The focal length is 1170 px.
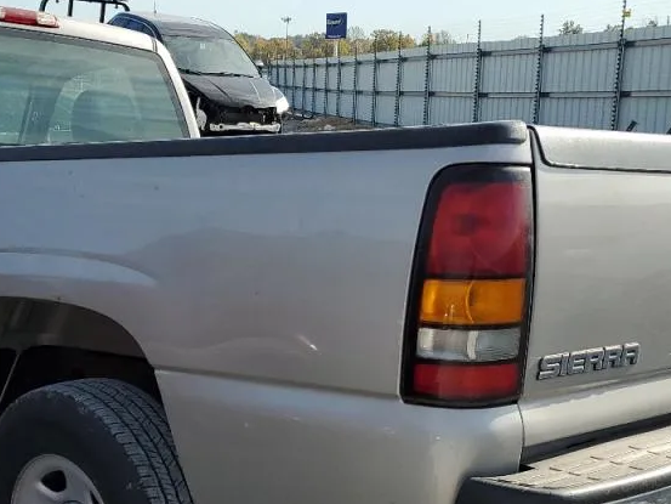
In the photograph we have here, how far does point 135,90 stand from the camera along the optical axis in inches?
186

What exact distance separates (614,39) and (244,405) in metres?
18.8

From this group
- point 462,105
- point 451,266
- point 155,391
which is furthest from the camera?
point 462,105

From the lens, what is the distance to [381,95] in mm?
29466

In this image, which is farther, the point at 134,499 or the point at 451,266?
the point at 134,499

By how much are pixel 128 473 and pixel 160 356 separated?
0.97 feet

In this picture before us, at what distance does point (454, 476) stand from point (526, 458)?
18 centimetres

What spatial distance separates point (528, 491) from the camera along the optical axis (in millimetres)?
2224

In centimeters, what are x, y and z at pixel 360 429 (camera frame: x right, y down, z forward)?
(5, 35, 233)

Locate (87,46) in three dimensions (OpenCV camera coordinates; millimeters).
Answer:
(-980, -809, 4666)

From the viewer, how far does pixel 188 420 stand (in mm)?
2576

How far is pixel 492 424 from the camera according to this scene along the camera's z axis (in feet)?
7.51

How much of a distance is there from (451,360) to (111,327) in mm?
1053

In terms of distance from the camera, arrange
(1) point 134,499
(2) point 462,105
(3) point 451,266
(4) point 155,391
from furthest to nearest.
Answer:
(2) point 462,105
(4) point 155,391
(1) point 134,499
(3) point 451,266

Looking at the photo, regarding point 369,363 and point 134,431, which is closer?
point 369,363

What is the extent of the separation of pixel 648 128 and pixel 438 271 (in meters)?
16.8

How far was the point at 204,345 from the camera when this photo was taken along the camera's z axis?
2534mm

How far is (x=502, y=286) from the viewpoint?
2282 millimetres

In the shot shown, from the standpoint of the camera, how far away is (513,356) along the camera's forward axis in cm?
232

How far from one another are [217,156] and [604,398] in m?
0.98

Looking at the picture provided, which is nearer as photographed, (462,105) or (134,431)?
(134,431)

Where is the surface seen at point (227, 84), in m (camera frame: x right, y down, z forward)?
(-1.69, -2.58, 18.44)

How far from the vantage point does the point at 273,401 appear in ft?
8.01
